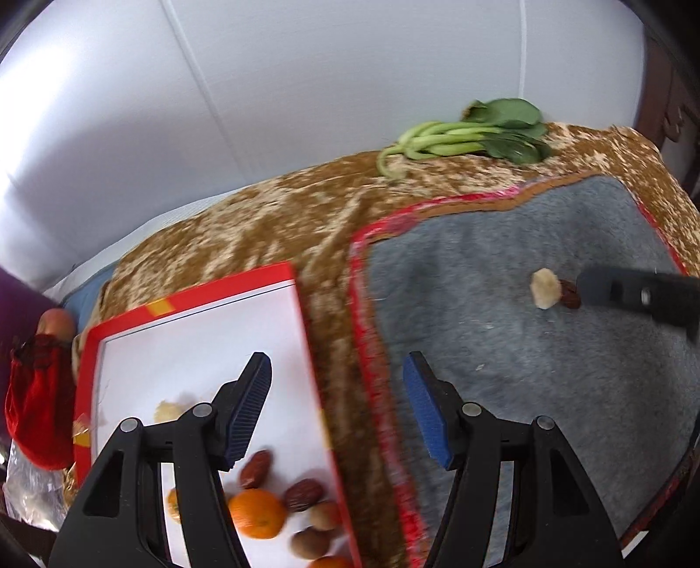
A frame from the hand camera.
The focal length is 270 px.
Depth reading at the point at (481, 252)? Answer: 19.5 centimeters
The point at (167, 430) is how far from the point at (508, 136)? Answer: 35.9 centimeters
depth from camera for the point at (145, 379) Answer: 19.3 centimeters
Tell me the distance between the point at (145, 379) and the point at (481, 252). Answer: 31.5 centimeters
Am I right that the point at (495, 93) is closer to the camera than the point at (167, 430), or not? (yes/no) Answer: no
Distance from the point at (244, 422) to the point at (188, 317)? Answer: 17.9 centimeters
How far is the point at (244, 422) from me, looking through this camera? Answer: 7.7 centimeters
